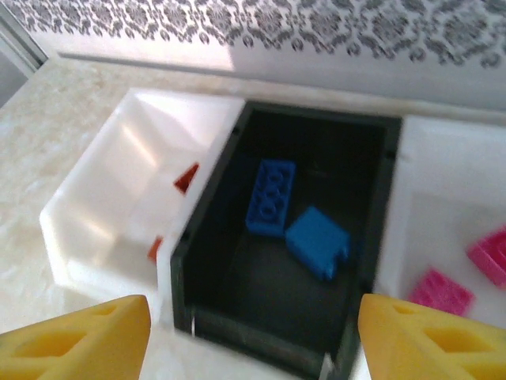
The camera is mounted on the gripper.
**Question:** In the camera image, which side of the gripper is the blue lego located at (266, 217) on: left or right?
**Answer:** right

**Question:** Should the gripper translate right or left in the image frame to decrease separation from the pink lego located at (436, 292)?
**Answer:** right

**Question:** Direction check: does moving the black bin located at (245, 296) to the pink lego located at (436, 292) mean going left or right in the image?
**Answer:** right

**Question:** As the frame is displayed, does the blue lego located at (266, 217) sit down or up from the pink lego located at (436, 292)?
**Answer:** up

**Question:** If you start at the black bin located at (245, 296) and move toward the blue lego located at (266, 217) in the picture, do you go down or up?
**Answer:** up

